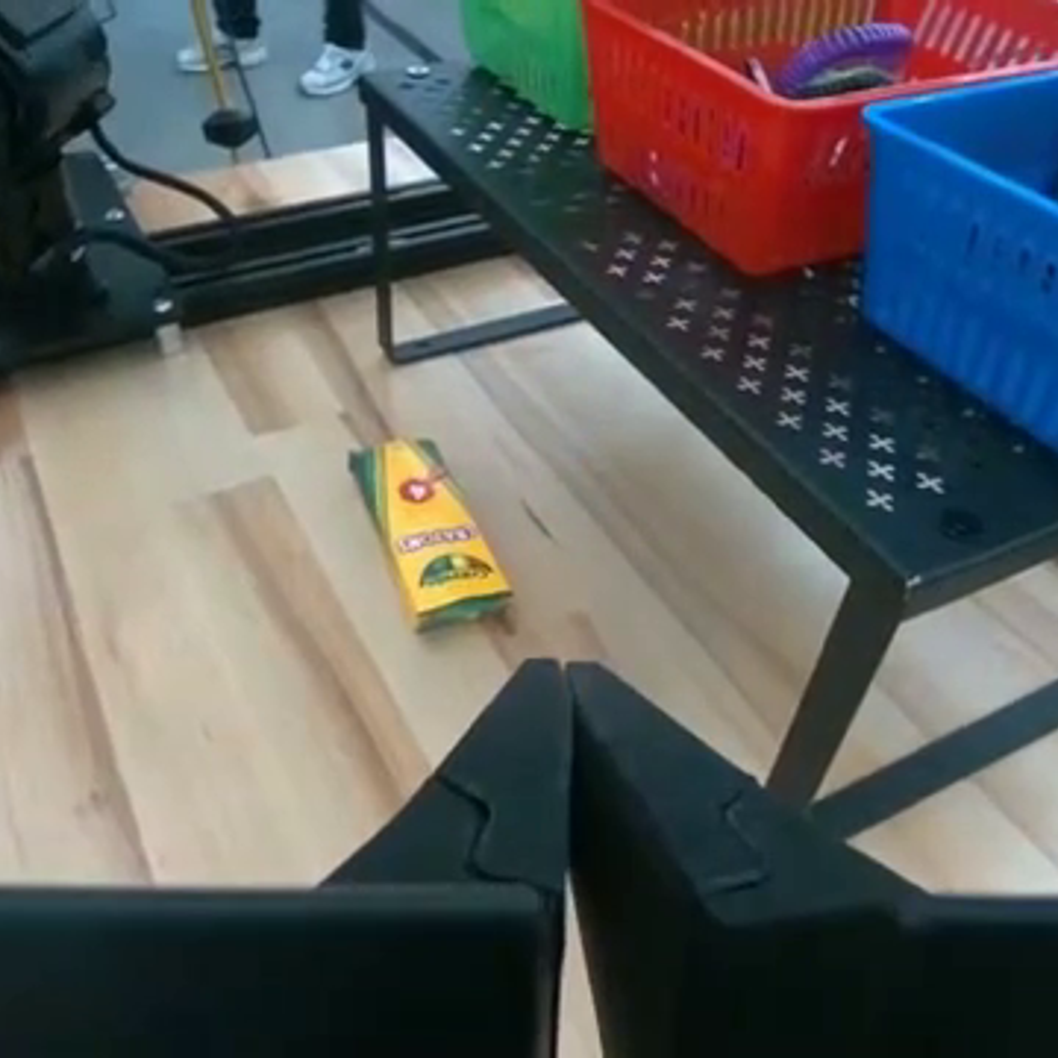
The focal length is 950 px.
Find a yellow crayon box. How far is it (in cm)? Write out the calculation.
Pixel: (430, 542)
Opposite edges: (382, 546), (468, 515)
Size in the image = sqrt((468 - 382)**2 + (546 - 515)**2) = 91 px
True size ~ 3.7 cm
Distance from the camera = focal length * true size / size in the image = 950 * 3.7 / 91 = 38.6 cm
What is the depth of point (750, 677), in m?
0.350
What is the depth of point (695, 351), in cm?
25.7
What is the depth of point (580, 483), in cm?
42.3
